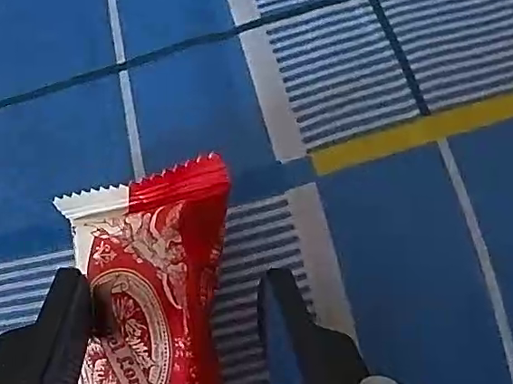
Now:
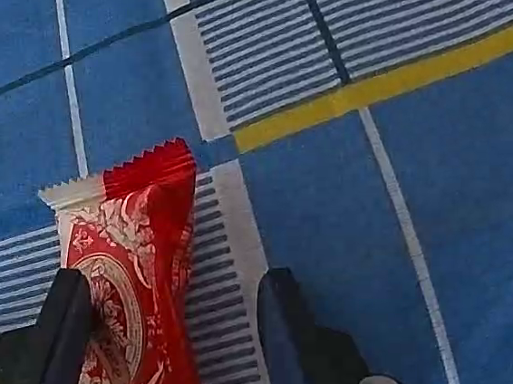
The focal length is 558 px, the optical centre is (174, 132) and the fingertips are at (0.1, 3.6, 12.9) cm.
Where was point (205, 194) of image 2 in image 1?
[280, 217]
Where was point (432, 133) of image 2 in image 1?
[506, 168]
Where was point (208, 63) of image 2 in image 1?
[281, 82]
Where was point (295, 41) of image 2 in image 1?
[372, 67]
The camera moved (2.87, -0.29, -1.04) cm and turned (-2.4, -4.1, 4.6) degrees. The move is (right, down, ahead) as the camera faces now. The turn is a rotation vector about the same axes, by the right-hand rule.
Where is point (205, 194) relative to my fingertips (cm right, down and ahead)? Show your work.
Match in image 1: (280, 217)
Lens distortion: small
With the camera's turn undone = (280, 217) rotated by (2.4, 4.1, -4.6) degrees = (327, 184)
Shift in x = 327 - 205 = 122 px
Pixels from centre = 327 - 174 = 153 px
Depth = (focal length * move right - pixels from centre * move ahead) / shift = (558 * 2.87 - 153 * (-1.04)) / 122 = (1601.46 - (-159.12)) / 122 = 1760.58 / 122 = 14.4 cm
Right of the camera = (x - centre x) * depth / focal length = (205 - 174) * 14.4 / 558 = 0.8 cm
Down from the camera = (y - centre y) * depth / focal length = (194 - 132) * 14.4 / 558 = 1.6 cm
From the fingertips = (right, down, depth) - fingertips = (0.8, 1.6, 14.4) - (0.1, 3.6, 12.9) = (0.7, -2.0, 1.5) cm
If I closed now, would that point be between the fingertips? no
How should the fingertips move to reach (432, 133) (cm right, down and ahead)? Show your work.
Match in image 1: (506, 168)
Lens distortion: too large to triangulate
Estimated depth ~ 12.6 cm
Right of the camera ~ 6.3 cm
Down from the camera ~ 0.0 cm
From the fingertips = (right, down, depth) - fingertips = (6.3, 0.0, 12.6) - (0.1, 3.6, 12.9) = (6.2, -3.6, -0.3) cm
If I closed now, would that point be between the fingertips? no
